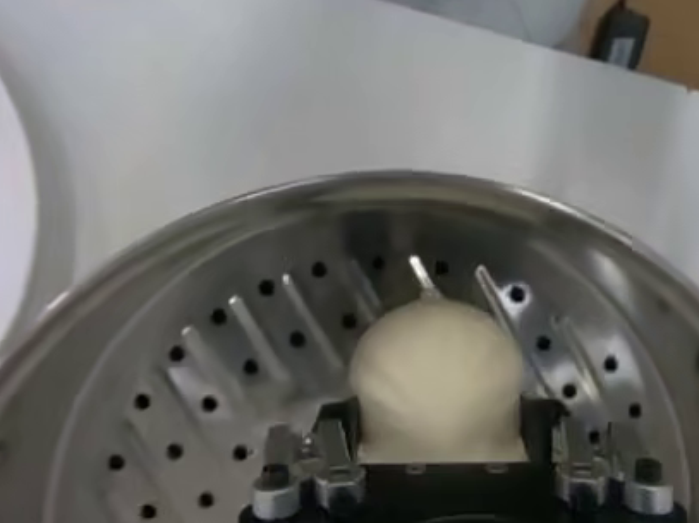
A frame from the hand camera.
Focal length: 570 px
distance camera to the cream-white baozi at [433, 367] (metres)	0.21
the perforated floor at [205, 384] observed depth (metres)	0.24
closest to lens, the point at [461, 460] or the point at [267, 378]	point at [461, 460]
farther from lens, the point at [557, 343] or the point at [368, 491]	point at [557, 343]
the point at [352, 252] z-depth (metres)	0.24
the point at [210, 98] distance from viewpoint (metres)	0.38
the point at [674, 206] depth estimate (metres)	0.39
